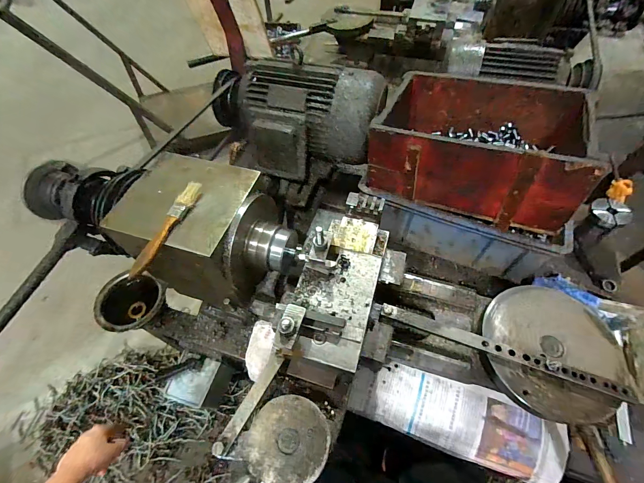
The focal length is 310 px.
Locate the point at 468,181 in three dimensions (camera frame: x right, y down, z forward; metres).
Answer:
(0.260, -0.107, 0.545)

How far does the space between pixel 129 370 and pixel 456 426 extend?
1201mm

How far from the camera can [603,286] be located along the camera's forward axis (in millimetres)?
636

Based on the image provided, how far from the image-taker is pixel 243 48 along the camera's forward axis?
0.844 m

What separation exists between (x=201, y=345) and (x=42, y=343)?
4.158 ft

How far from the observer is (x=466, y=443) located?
498 millimetres

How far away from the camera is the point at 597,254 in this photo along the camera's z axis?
68.3 centimetres

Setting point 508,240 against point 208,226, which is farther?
point 508,240

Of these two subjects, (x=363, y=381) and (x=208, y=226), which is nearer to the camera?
(x=208, y=226)

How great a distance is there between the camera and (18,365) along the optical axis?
1.319 metres

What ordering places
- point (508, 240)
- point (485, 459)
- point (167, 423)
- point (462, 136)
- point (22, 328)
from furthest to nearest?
1. point (22, 328)
2. point (167, 423)
3. point (462, 136)
4. point (508, 240)
5. point (485, 459)

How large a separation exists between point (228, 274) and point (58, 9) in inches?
93.71

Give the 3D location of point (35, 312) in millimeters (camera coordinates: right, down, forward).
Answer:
(-1240, 307, 1331)

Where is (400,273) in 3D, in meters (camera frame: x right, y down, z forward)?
(0.138, 0.056, 0.537)

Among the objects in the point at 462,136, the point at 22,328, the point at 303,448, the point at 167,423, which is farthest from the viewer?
the point at 22,328

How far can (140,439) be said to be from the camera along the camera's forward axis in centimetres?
111.0

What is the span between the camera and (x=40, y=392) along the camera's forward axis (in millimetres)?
1384

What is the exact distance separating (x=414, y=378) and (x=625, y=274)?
1.481 m

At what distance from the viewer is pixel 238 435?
1.260 feet

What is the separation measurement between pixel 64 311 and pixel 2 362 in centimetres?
26.6

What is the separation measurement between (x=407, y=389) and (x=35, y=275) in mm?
626

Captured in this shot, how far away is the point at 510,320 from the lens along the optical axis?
479 millimetres
